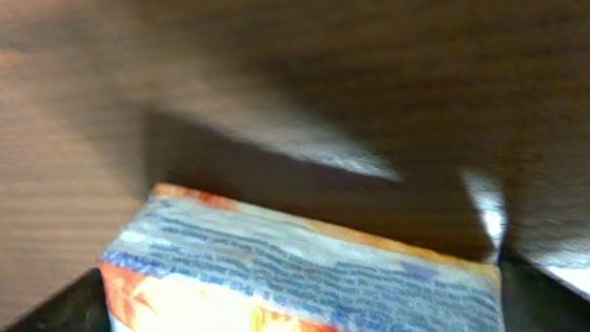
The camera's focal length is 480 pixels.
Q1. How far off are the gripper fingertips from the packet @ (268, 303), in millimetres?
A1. 21

